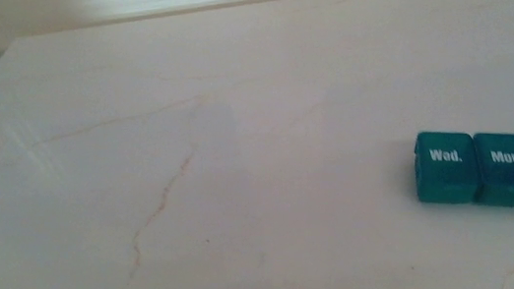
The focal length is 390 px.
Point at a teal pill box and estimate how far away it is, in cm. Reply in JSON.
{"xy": [446, 171], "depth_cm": 19.7}
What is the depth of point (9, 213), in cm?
24.4
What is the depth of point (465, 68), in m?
0.287
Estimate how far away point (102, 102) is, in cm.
31.4
